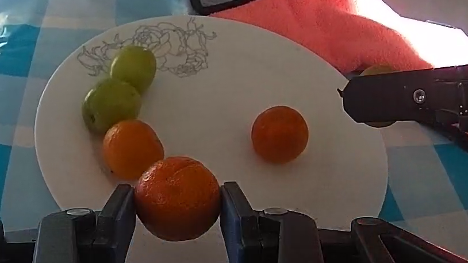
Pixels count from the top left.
To sit at the horizontal centre of the frame, the green fruit near column 114, row 101 should move right.
The side of the image the pink towel near column 328, row 13 must move toward to reach the orange near column 178, row 200 is the left.
If the green fruit near column 114, row 101 were picked up and set down at the white plate near column 223, row 73, it would have traveled across the image to the right.
